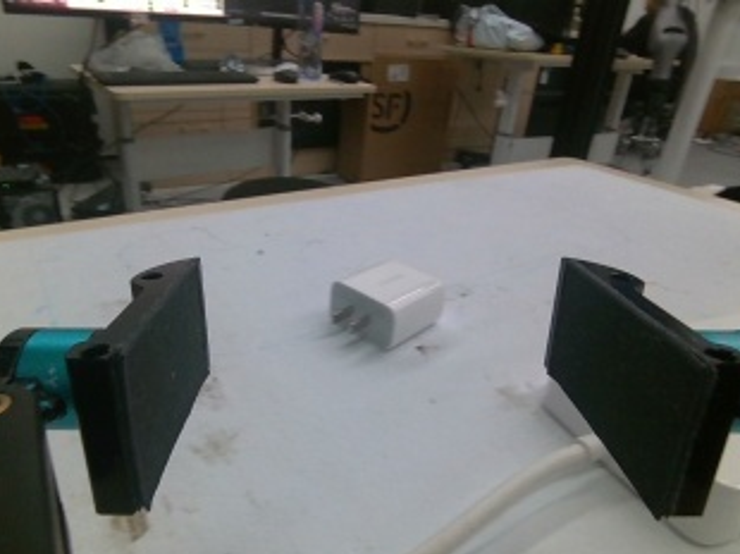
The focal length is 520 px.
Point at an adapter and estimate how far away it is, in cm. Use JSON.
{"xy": [387, 302], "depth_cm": 27.3}
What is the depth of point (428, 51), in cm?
286.0
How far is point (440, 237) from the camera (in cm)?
43.2
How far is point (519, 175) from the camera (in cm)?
62.7
